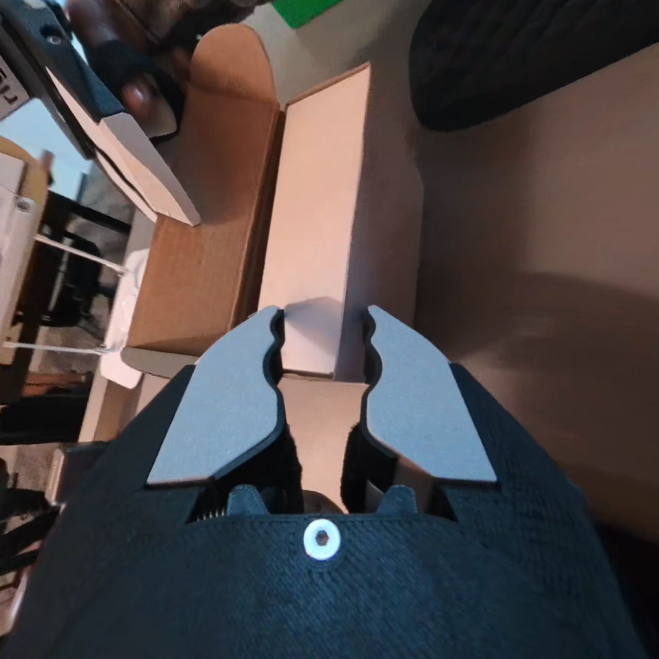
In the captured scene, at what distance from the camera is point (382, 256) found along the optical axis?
15.8cm

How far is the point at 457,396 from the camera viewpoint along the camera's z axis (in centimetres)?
8.2

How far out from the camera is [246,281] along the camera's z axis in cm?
15.6

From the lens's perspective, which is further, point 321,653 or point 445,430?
point 445,430

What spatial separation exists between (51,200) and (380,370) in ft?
6.033

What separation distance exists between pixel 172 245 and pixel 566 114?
24.5 cm

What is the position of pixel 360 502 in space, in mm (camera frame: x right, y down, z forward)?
(21, 122, 212)

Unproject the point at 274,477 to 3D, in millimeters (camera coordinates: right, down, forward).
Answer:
(-14, 37, 75)

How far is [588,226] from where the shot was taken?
0.171 meters

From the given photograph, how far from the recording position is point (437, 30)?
0.232 m

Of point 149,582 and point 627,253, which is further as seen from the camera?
point 627,253

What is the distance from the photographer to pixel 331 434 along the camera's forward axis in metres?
0.238

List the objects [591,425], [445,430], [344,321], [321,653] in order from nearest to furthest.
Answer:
[321,653] < [445,430] < [344,321] < [591,425]

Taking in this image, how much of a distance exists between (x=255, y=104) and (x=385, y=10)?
24.0cm

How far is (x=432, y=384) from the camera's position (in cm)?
8.6

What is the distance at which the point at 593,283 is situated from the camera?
164mm

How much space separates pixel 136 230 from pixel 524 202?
0.622 m

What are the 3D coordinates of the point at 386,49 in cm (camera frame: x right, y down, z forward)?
(5.3, -26.1, 28.4)

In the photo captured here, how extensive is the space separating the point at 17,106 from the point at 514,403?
347 millimetres

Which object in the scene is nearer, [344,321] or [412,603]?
[412,603]

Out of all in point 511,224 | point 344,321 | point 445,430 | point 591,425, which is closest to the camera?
point 445,430

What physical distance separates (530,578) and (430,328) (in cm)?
17.4

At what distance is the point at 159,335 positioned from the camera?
14.9cm
